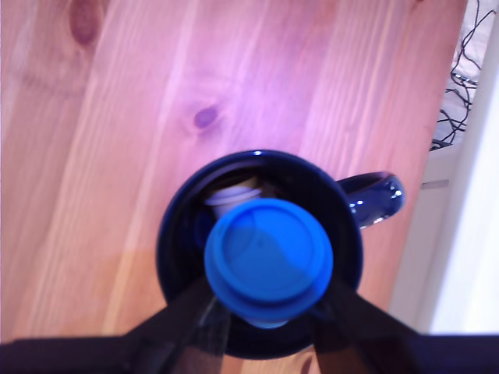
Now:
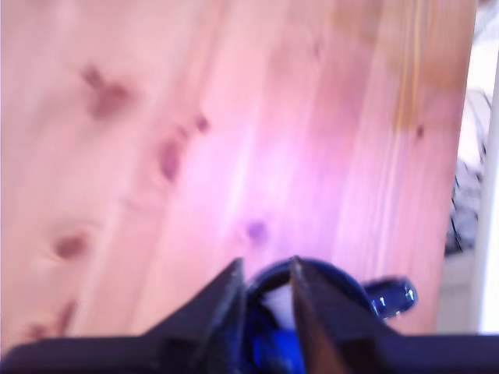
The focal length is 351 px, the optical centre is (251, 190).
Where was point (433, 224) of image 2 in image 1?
[421, 115]
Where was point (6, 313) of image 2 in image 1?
out of view
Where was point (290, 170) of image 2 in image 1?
[252, 39]
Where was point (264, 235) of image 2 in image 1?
[217, 125]
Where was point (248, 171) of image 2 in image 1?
[195, 38]
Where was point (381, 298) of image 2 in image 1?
[361, 202]
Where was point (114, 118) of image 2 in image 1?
out of view
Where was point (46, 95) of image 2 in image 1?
out of view
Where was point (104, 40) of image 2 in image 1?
out of view
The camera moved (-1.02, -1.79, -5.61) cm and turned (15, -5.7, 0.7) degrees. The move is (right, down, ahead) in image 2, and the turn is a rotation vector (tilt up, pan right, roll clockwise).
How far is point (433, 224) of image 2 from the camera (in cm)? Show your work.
Match in image 1: (421, 115)
Lens distortion: small
With the camera's turn undone = (421, 115) rotated by (-15, 5.7, -0.7) degrees = (462, 204)
Disparity in x = 462 - 433 = 29 px
Pixels from centre = 462 - 251 = 211 px
Depth = (focal length * move right - pixels from centre * move ahead) / disparity = (351 * (-1.02) - 211 * (-5.61)) / 29 = (-358.02 - (-1183.71)) / 29 = 825.69 / 29 = 28.5 cm
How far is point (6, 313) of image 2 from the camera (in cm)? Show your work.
Match in image 1: out of view, so can't triangulate
Depth by eye: about 27.1 cm
